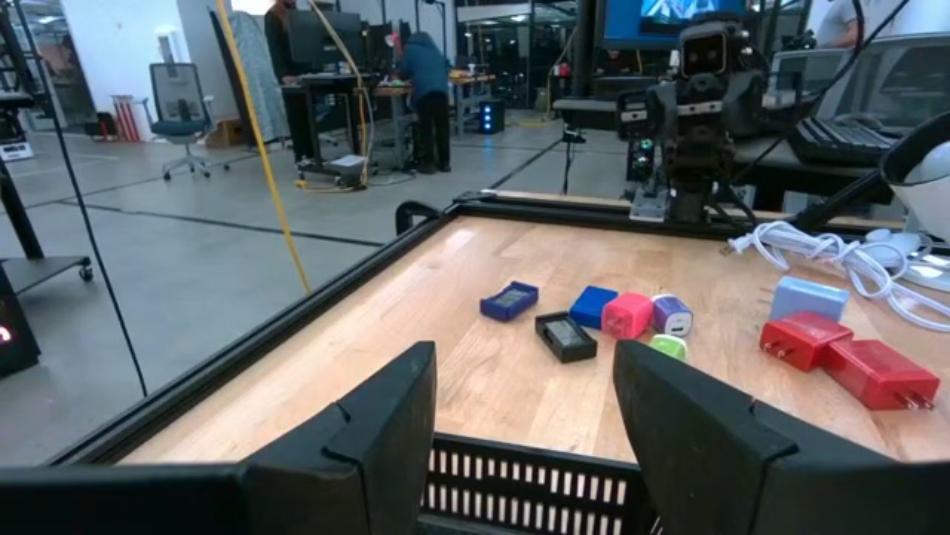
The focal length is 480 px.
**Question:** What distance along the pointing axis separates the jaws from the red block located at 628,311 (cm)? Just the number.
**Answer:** 30.8

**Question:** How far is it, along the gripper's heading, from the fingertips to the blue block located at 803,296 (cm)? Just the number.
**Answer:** 30.5

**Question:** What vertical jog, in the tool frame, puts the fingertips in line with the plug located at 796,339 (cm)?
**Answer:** 13.6 down

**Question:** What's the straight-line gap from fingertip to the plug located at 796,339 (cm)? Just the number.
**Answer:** 39.4

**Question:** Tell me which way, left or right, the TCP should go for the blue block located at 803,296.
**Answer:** right

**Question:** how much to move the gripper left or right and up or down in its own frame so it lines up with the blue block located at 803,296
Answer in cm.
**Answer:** 28.4 to the right, then 11.3 down

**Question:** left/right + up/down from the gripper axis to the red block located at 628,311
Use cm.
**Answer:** 12.6 to the right, then 12.9 down

